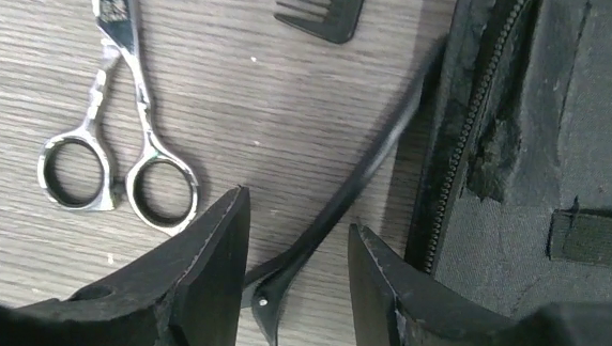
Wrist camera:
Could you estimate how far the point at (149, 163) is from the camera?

About 15.0 centimetres

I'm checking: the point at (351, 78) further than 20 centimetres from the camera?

No

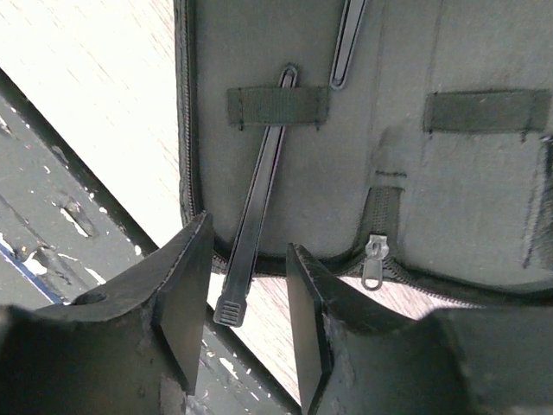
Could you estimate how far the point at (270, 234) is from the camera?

About 18.9 centimetres

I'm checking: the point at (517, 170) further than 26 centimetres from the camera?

No

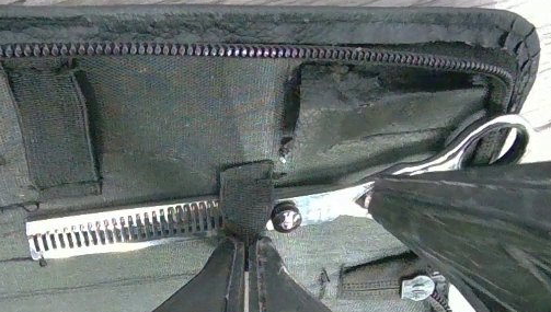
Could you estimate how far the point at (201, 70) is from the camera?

About 12.1 centimetres

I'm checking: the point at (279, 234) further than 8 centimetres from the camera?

Yes

